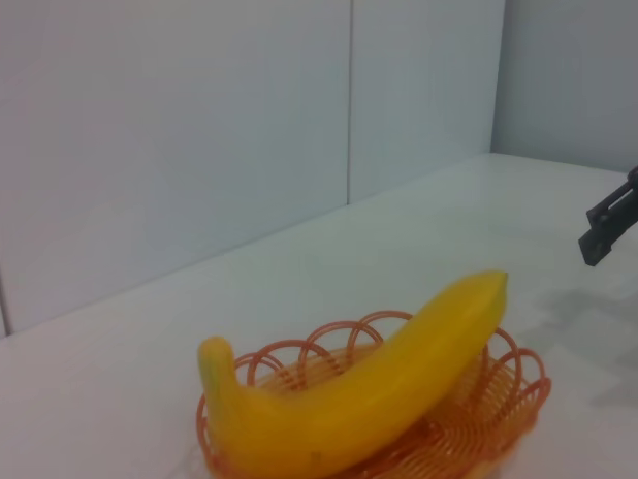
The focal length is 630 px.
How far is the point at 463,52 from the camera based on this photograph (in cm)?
82.0

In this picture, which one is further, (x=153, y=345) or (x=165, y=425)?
(x=153, y=345)

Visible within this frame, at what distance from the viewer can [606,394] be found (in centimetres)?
36.8

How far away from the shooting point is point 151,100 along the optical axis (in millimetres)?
465

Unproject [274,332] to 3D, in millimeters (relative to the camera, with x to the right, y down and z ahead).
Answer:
(-31, 65, 436)

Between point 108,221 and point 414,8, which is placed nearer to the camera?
point 108,221

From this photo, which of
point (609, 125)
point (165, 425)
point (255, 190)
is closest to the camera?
point (165, 425)

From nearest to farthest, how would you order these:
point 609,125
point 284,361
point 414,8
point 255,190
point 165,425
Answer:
1. point 165,425
2. point 284,361
3. point 255,190
4. point 414,8
5. point 609,125

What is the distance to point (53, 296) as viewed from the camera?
17.52 inches

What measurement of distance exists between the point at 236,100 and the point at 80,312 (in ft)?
0.695

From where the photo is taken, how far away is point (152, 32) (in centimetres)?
45.1

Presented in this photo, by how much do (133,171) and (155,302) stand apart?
0.100 m

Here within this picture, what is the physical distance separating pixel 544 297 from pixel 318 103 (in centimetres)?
28.0

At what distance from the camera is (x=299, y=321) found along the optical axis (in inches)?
17.81

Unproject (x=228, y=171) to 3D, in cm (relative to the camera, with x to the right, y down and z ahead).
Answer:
(-7.8, -5.9, 54.4)

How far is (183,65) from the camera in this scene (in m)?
0.478

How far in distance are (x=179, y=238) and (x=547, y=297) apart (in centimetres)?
29.7

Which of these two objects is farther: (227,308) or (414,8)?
(414,8)

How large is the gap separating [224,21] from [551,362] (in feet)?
1.144

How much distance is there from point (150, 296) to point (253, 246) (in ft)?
0.414

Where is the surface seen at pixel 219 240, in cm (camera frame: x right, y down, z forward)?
(-8.8, 0.0, 55.8)

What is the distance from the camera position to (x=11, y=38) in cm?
37.8

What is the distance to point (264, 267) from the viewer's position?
1.777ft
